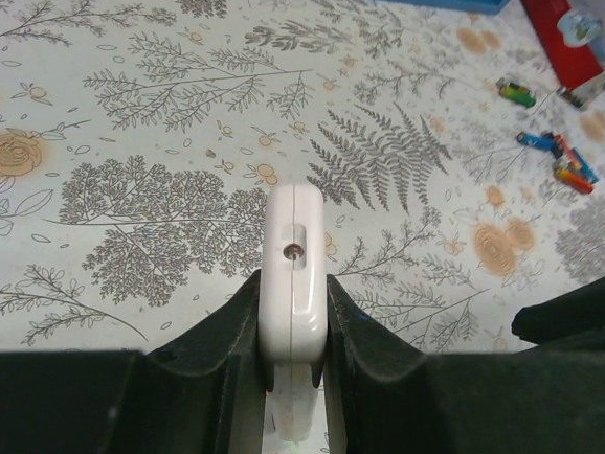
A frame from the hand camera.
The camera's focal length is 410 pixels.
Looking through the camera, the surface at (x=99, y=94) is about 24.8 cm away.
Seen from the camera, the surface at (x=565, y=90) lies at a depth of 49.0 cm.
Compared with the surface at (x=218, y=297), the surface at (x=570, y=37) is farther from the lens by 28.3 cm.
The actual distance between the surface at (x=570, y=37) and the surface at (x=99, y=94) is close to 54.6 cm.
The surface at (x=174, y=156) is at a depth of 25.0 cm.
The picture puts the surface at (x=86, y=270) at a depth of 20.3 cm.
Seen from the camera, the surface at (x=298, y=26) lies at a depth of 35.1 cm.
